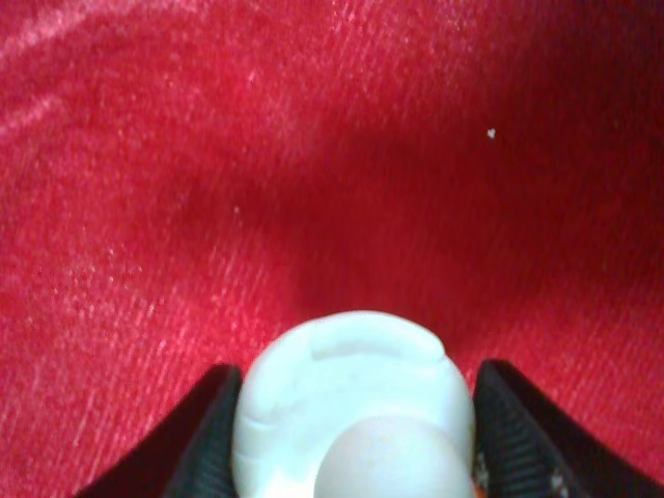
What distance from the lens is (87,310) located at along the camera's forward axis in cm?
15.3

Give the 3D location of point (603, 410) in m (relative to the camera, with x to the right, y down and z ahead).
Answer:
(0.070, 0.043, 0.164)

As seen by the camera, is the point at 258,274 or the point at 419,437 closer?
the point at 419,437

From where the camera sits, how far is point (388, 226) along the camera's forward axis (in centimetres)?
15.0

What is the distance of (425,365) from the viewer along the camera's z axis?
0.109 m

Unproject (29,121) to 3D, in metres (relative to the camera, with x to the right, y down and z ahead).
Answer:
(-0.067, -0.027, 0.142)

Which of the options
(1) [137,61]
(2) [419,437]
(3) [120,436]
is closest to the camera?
(2) [419,437]

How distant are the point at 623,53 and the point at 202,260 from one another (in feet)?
0.350

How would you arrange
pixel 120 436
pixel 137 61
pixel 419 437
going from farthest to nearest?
1. pixel 120 436
2. pixel 137 61
3. pixel 419 437

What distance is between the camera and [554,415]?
9.1cm

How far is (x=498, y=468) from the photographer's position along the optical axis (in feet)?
0.335

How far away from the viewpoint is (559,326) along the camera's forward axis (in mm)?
158

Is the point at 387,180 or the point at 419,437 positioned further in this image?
the point at 387,180

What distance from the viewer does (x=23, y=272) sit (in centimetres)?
15.0

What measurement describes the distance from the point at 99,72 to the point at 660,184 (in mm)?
131

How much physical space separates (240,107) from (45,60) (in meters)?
0.043

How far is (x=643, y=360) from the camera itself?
6.34 inches

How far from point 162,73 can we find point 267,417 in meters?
0.079

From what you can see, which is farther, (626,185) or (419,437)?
(626,185)

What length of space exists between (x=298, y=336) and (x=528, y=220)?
0.069m

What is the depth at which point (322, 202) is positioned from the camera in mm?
148

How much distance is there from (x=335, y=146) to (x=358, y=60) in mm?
20

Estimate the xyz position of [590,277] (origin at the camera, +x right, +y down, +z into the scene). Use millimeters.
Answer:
(63, 8, 155)
